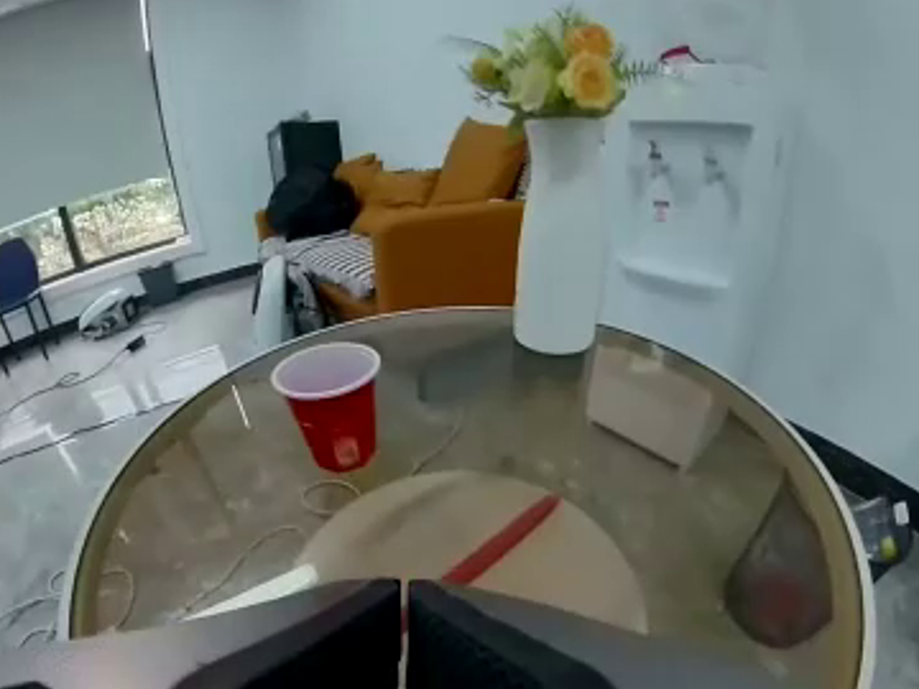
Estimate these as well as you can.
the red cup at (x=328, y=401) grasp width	5.4cm.
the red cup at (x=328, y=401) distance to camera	23.6cm.
